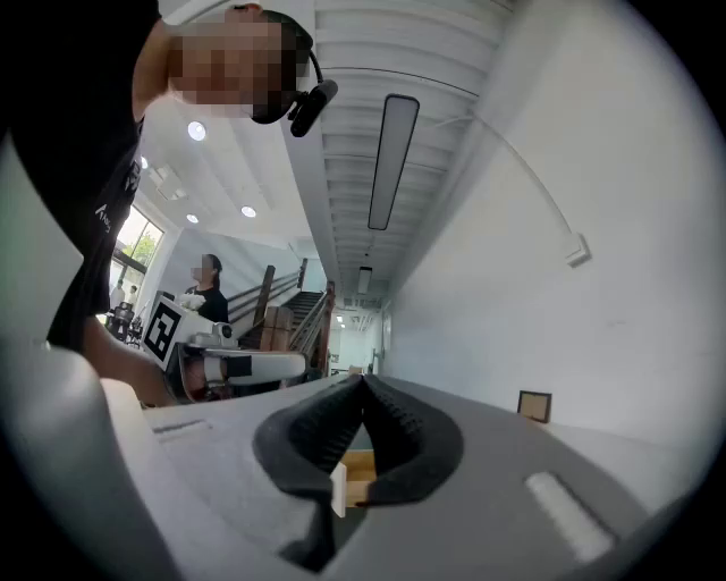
[request] Say the depth of the spot at pixel (x=509, y=296). In feet, please.
[reply] 2.3 feet
[request] Any idea how far the spot at pixel (x=348, y=236) is from the spot at pixel (x=404, y=242), in feet?
[reply] 2.9 feet
[request] Depth-wise, which is further back, the spot at pixel (x=374, y=204) or the spot at pixel (x=348, y=236)?
[reply] the spot at pixel (x=348, y=236)
